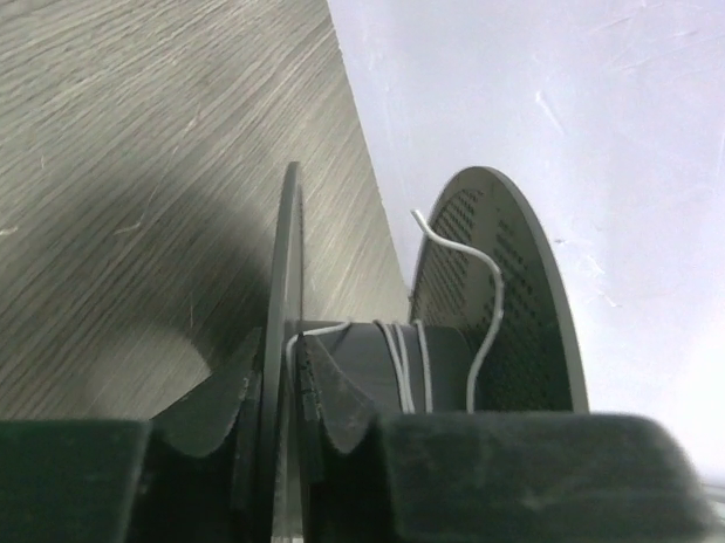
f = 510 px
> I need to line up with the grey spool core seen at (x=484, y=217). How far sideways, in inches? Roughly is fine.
Right by 3 inches.
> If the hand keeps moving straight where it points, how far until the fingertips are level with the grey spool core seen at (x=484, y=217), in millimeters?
~51 millimeters.
